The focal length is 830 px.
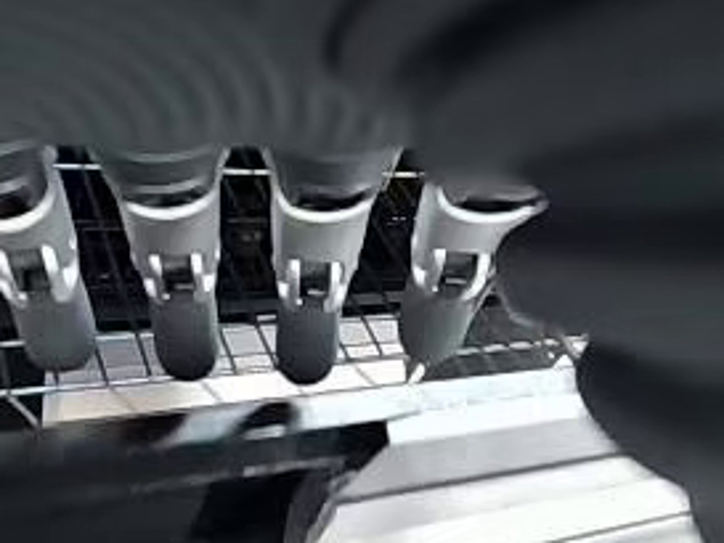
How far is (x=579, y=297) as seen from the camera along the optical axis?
0.227 ft

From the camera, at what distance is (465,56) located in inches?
2.58

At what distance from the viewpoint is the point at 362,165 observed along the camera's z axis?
0.129 m

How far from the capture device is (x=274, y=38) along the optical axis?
7.1 centimetres

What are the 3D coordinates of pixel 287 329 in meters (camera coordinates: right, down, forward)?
(-0.016, 0.014, 0.188)

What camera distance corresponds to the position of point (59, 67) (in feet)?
0.249

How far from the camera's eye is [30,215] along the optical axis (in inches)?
4.98

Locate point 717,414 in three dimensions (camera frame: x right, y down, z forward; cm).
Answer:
(2.6, 1.1, 6.2)

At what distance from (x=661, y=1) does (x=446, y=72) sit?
18mm

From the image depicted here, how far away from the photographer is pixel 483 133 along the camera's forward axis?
7.0 cm

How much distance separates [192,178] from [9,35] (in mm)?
68

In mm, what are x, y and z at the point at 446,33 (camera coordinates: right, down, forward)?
(6, -17, 65)

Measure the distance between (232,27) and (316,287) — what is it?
104 millimetres

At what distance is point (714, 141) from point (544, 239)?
0.69 inches

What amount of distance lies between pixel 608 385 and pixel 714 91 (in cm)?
2.5

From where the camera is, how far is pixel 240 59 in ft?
0.245

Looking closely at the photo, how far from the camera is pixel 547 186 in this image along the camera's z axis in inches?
2.74
